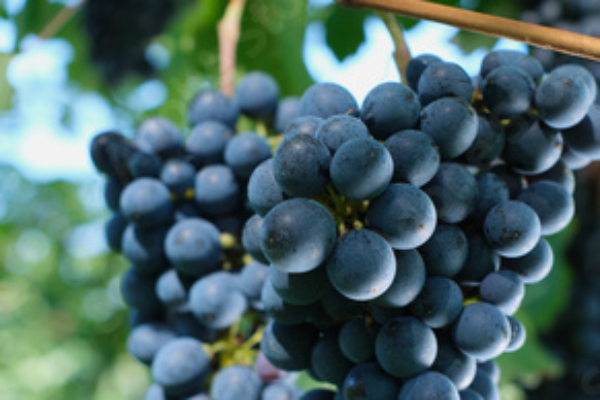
How wide should I open the fingers to get around the blue grape at (297, 236)?
Answer: 0.6 inches.
Roughly how far is the blue grape at (297, 236) from the grape bunch hanging at (357, 318) in the actual scene?
a: 0.6 inches
b: 1.2 inches
Answer: b
